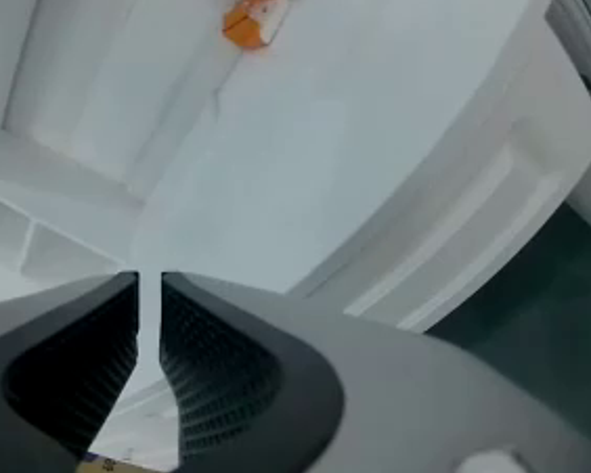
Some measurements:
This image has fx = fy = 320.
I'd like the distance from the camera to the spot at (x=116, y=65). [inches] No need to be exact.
Looks like 22 inches.
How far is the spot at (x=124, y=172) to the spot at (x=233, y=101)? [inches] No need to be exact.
They're about 17 inches apart.
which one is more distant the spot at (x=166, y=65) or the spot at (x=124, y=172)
The spot at (x=124, y=172) is further away.
